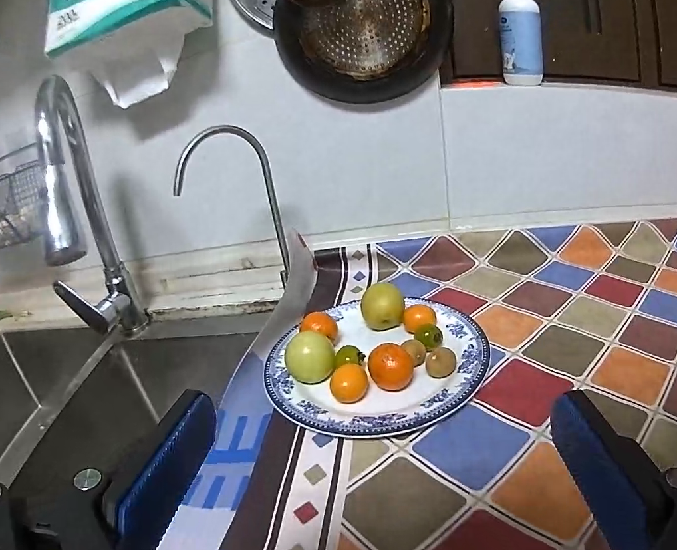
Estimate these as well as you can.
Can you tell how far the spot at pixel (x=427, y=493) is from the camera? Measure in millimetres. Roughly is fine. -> Around 253 mm.
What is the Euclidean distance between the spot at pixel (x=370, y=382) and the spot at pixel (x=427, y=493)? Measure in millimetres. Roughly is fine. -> My estimate is 137 mm.
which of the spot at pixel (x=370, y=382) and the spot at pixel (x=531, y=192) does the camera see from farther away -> Probably the spot at pixel (x=531, y=192).
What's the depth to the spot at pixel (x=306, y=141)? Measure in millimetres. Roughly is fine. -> Roughly 547 mm.
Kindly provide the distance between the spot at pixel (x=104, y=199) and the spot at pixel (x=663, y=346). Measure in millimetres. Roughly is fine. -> ~815 mm
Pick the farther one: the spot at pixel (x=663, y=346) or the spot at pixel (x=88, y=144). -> The spot at pixel (x=88, y=144), I'd say.
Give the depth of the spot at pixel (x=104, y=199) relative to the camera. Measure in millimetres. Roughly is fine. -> That's 608 mm.
